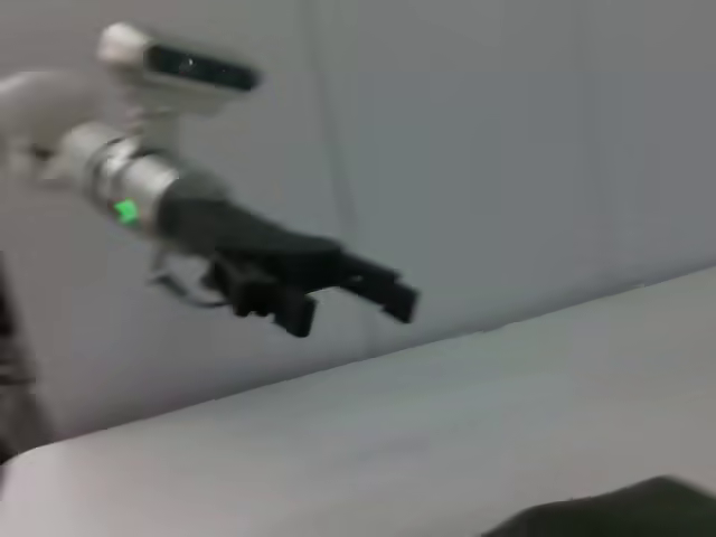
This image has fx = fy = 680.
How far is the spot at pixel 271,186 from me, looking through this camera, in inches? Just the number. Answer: 32.8
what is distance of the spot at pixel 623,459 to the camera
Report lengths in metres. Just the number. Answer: 0.530
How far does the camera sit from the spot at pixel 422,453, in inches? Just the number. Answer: 23.3
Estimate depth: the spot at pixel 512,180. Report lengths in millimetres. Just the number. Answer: 953
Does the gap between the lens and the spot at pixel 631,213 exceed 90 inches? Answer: No
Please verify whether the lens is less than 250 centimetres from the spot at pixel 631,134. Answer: Yes
